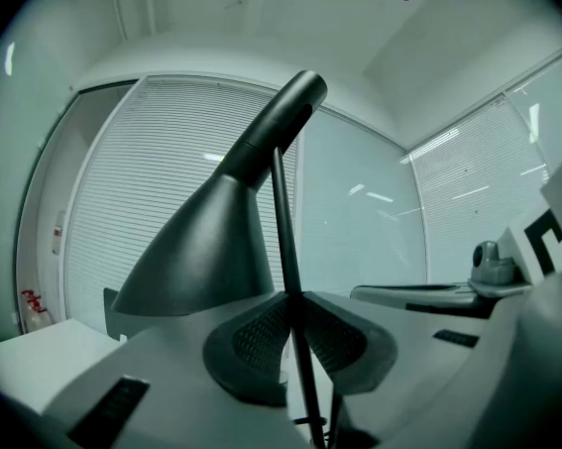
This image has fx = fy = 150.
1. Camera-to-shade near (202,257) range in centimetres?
9.4 cm, roughly.
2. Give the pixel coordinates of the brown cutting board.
I'd need a view that shows the brown cutting board, and this one doesn't.
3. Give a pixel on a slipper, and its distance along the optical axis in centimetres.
I can't tell, because I don't see any slipper.
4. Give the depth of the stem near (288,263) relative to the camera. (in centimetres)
I'd estimate 10.8 cm.
